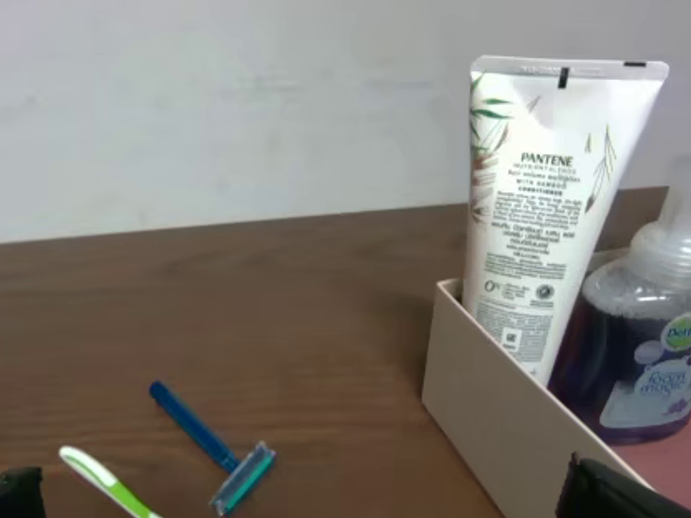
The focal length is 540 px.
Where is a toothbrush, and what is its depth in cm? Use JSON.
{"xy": [75, 457], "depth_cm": 30.9}
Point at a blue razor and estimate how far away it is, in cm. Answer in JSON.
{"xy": [245, 470], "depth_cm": 30.2}
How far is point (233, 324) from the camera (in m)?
0.443
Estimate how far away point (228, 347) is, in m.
0.416
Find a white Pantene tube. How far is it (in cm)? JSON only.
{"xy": [558, 115], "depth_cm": 23.0}
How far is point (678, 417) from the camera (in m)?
0.317
